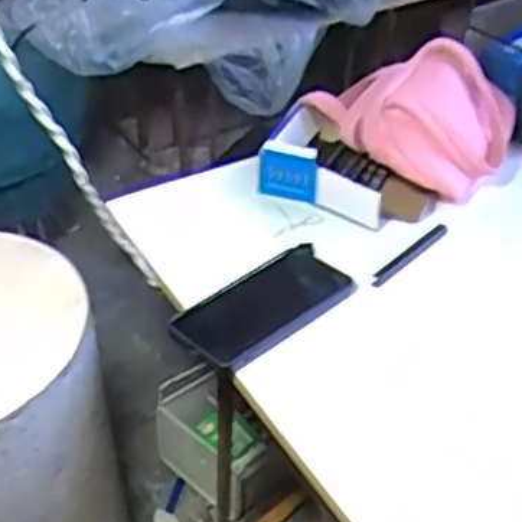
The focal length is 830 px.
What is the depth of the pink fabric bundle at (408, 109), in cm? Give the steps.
Edges: (300, 100), (515, 117)
Physical size ≈ 21.2 cm
Size in the image = sqrt((515 - 300)^2 + (117 - 100)^2) = 216 px
Distance = focal length * physical size / size in the image = 830 * 21.2 / 216 = 81.5 cm
